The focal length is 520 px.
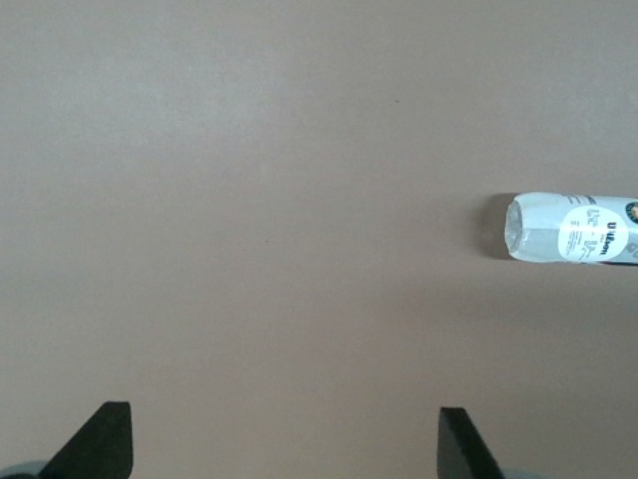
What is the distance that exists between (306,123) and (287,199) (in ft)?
0.294

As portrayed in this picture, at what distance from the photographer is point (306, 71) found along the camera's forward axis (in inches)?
22.80

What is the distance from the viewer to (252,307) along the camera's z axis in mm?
631

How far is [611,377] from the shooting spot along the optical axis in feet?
2.048

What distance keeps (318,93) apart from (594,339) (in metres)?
0.435

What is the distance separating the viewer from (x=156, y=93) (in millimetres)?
592

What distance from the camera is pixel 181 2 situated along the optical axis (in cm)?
57.2

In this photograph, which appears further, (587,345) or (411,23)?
(587,345)

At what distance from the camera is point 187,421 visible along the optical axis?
663mm

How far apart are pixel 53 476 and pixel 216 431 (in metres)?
0.586

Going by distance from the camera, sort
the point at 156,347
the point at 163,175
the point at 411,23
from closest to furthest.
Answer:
the point at 411,23
the point at 163,175
the point at 156,347

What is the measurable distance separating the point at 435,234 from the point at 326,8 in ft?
0.916

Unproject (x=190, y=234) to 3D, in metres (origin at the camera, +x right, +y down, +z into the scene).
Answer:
(-0.152, -0.005, 0.619)

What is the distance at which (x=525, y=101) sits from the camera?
57.3cm

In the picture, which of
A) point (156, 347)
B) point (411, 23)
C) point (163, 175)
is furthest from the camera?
point (156, 347)

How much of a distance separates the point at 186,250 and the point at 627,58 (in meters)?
0.539

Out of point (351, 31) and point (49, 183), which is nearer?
point (351, 31)

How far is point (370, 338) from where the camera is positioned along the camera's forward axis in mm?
630

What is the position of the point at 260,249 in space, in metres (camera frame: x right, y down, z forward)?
(-0.069, 0.012, 0.618)

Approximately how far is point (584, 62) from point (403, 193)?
240mm

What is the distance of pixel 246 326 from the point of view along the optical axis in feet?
2.087

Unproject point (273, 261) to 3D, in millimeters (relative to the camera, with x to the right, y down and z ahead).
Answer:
(-53, 26, 619)

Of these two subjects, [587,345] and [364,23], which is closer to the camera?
[364,23]
